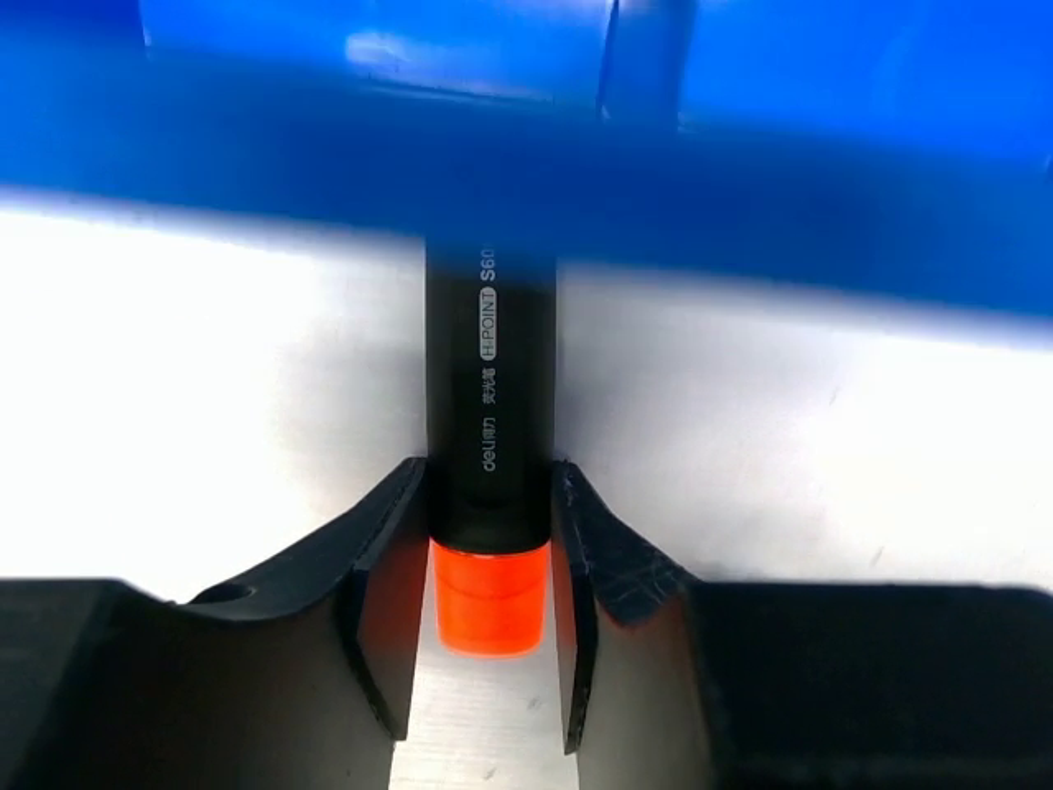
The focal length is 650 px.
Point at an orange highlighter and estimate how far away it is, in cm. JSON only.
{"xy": [487, 297], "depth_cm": 12.2}
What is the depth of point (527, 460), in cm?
13.2
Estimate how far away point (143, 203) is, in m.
0.127
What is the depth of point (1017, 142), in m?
0.115
